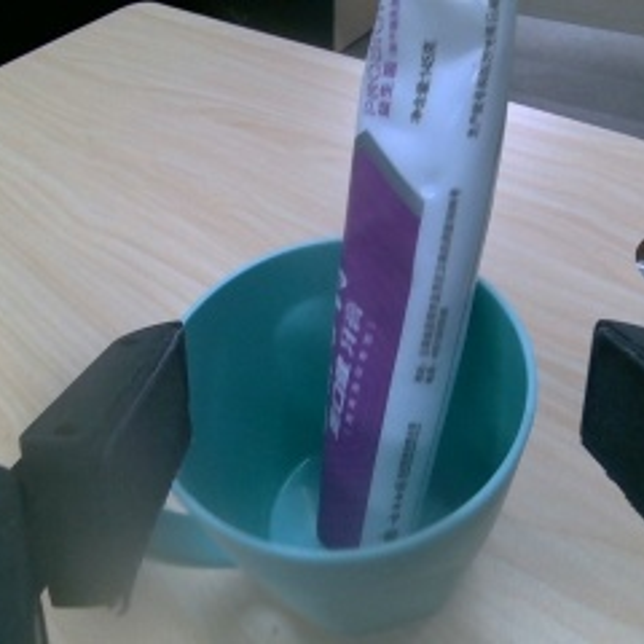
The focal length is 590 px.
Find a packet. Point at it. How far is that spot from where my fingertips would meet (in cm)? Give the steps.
Where the fingertips would meet: at (380, 355), depth ≈ 11.2 cm
Packet: at (441, 55), depth ≈ 10.8 cm
Forward = object depth - fingertip depth = 10.8 - 11.2 = -0.4 cm
Right of the fingertips ≈ 1.1 cm
Down from the fingertips ≈ -5.6 cm
Total distance = √(forward² + right² + down²) = √((-0.4)² + 1.1² + (-5.6)²) = 5.7 cm
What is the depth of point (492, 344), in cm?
14.7
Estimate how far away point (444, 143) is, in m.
0.113
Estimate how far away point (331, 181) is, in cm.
34.8
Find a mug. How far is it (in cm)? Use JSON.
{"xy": [366, 588], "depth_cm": 12.3}
